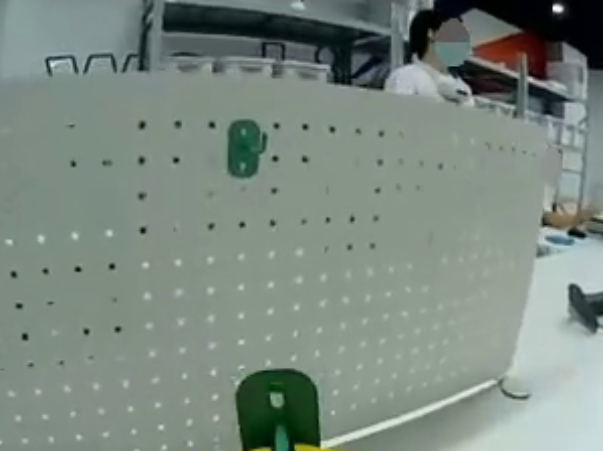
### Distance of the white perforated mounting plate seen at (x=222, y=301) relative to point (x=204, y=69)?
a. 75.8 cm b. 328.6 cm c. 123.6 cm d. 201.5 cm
d

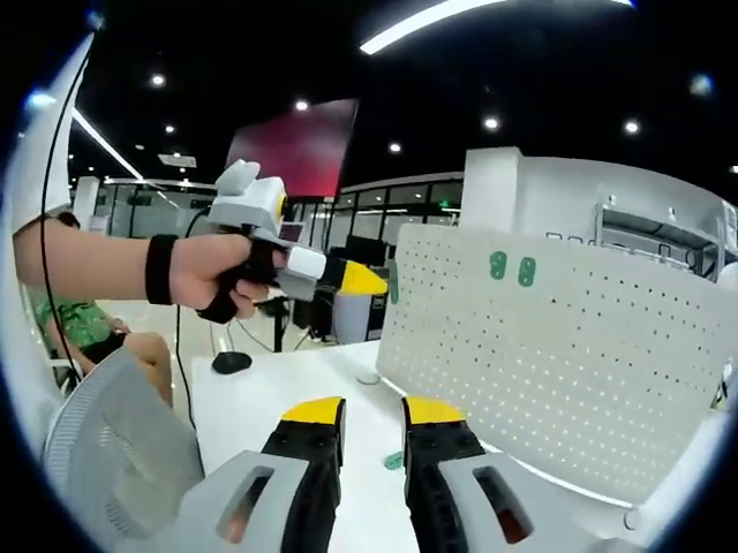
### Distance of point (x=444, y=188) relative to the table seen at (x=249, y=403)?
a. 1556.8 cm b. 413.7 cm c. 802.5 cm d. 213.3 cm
b

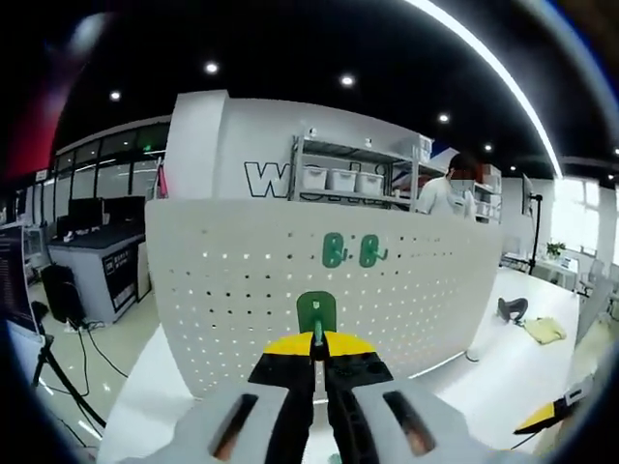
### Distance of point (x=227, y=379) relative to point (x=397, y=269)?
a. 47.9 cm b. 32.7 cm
b

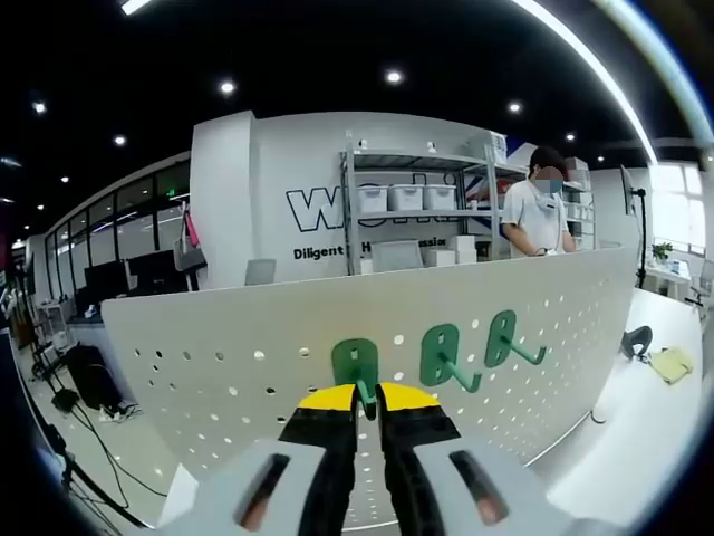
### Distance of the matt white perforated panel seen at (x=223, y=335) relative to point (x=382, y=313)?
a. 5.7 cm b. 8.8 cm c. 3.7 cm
b

